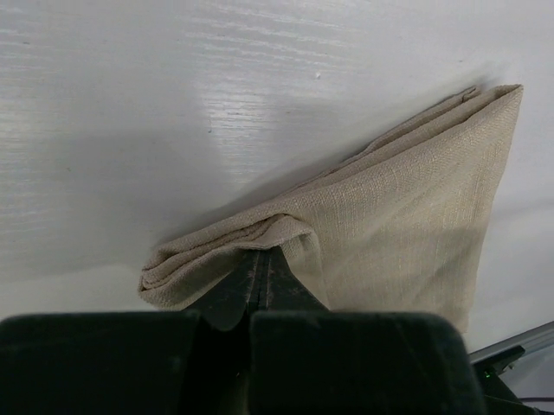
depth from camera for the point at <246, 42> approximately 106 mm
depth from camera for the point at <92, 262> approximately 133 mm
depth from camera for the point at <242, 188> approximately 140 mm
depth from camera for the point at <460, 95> approximately 153 mm
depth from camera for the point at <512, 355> approximately 480 mm
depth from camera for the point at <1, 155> approximately 98 mm
